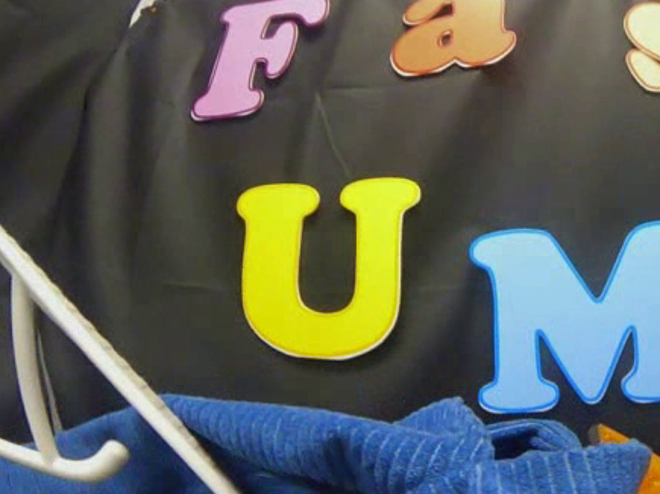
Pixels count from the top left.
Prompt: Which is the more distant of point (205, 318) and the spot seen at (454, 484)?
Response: Point (205, 318)

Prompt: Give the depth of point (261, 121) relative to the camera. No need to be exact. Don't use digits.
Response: Eighty-five centimetres

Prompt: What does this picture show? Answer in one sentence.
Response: Colorful cut-out letters are on a black backdrop, with a white hanger and blue ribbed fabric in front of it.

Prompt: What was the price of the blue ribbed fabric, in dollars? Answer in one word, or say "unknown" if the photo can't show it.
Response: Unknown

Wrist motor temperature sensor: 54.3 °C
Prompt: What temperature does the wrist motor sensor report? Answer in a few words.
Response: 54.3 °C

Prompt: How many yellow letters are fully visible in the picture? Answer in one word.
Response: One

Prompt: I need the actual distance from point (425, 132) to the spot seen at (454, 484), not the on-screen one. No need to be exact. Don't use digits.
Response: Sixty-eight centimetres

